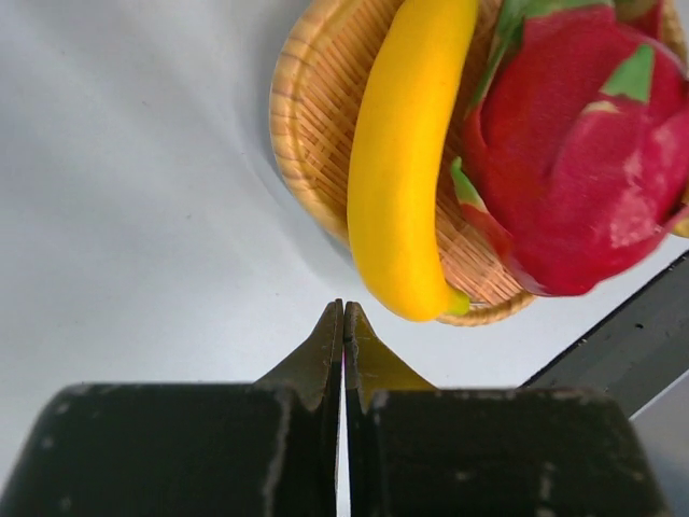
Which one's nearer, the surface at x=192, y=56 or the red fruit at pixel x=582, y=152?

the red fruit at pixel x=582, y=152

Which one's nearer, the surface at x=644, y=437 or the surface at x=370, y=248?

the surface at x=370, y=248

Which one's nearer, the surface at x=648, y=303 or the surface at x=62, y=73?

the surface at x=62, y=73

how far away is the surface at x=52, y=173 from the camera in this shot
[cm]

roughly 17.2 cm

